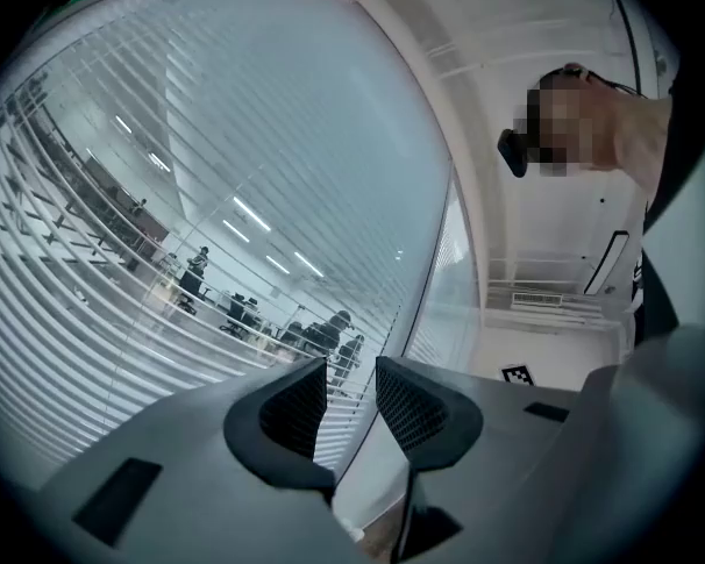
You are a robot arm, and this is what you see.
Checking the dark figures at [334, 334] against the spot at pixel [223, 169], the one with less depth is the spot at pixel [223, 169].
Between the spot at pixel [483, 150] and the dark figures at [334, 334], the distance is 89.5 inches.
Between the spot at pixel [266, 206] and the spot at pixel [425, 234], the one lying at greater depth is the spot at pixel [425, 234].
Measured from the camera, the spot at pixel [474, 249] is 50.5 inches away.
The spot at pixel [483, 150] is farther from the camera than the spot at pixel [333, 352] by 39.4 inches.
